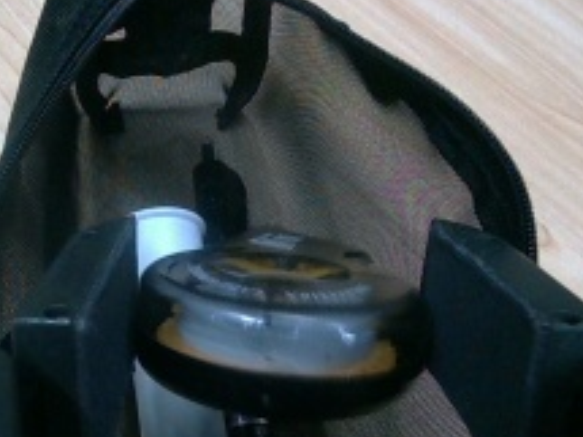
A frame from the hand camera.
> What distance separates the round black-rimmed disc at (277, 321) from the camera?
Approximately 86 mm
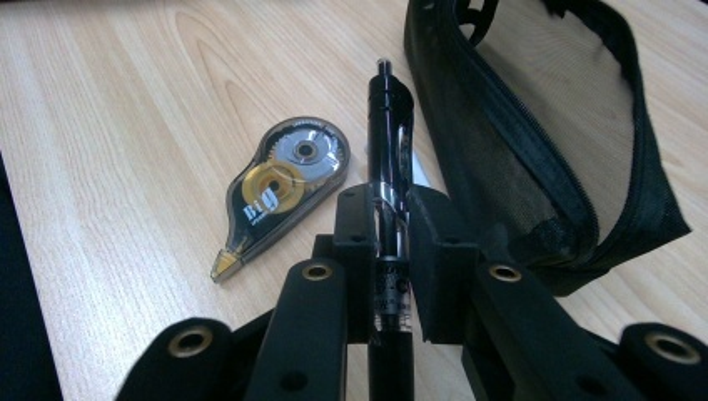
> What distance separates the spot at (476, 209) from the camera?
Approximately 161 mm
